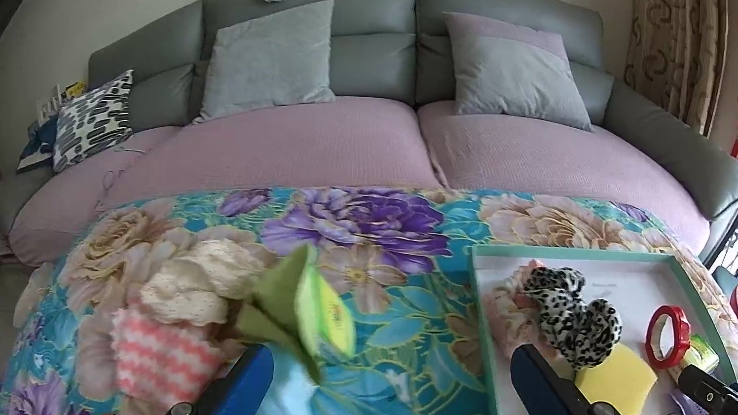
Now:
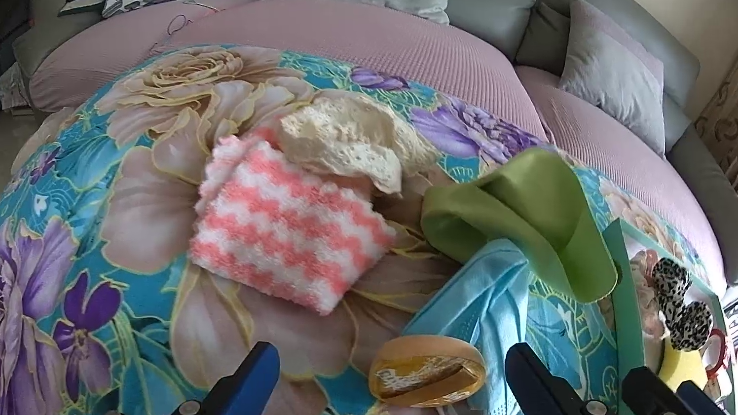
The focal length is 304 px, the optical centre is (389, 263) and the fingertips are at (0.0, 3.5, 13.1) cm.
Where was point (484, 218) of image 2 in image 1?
[252, 331]
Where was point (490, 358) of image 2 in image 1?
out of view
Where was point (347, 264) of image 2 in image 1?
[183, 381]
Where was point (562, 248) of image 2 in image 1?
[300, 341]
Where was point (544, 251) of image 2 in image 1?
[293, 347]
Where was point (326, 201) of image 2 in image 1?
[170, 341]
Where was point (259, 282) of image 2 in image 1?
[149, 399]
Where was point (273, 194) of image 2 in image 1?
[146, 342]
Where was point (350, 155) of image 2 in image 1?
[166, 310]
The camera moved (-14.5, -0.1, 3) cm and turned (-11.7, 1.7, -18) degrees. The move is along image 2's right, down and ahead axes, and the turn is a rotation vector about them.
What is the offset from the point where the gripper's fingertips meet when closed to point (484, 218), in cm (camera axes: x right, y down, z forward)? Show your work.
Match in image 1: (252, 331)
Lens distortion: too large to triangulate
Estimated depth ≈ 14.8 cm
Right of the camera ≈ 4.8 cm
Down from the camera ≈ -2.3 cm
Offset = (right, down, depth) − fingertips = (4.8, -2.3, 14.8) − (0.0, 3.5, 13.1) = (4.8, -5.8, 1.7) cm
Would closing now pinch that exact spot? no
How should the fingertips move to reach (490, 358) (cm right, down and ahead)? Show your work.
Match in image 1: out of view, so can't triangulate
Estimated depth ≈ 12.8 cm
Right of the camera ≈ 4.6 cm
Down from the camera ≈ 4.3 cm
Offset = (right, down, depth) − fingertips = (4.6, 4.3, 12.8) − (0.0, 3.5, 13.1) = (4.6, 0.8, -0.3) cm
Would closing now pinch that exact spot? maybe
